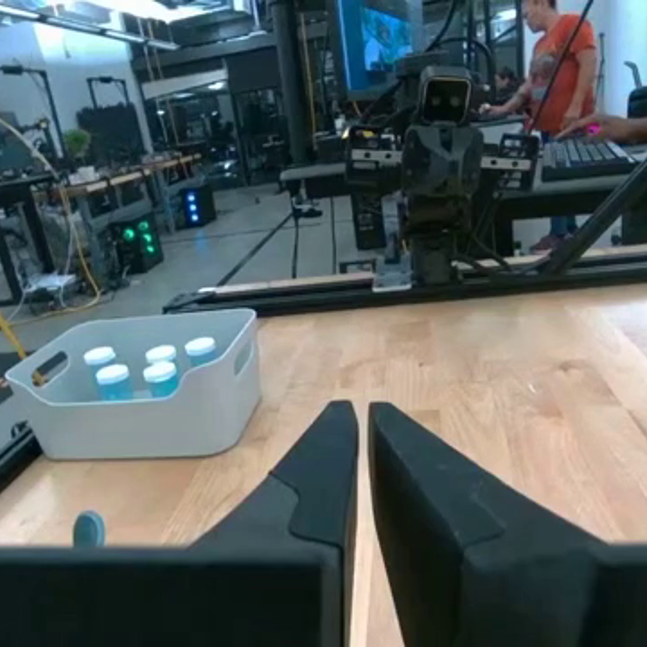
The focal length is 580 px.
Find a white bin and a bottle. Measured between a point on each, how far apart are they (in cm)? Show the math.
White bin: at (191, 423), depth ≈ 45.1 cm
Bottle: at (200, 347), depth ≈ 52.2 cm
Difference across the image ≈ 5.7 cm
Depth difference = 52.2 − 45.1 = 7.1 cm
Straight-line distance = √(difference across the image² + depth difference²) = √(5.7² + 7.1²) = 9.1 cm
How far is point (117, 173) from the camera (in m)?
4.330
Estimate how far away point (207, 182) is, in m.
4.918
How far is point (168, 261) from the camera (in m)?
4.478
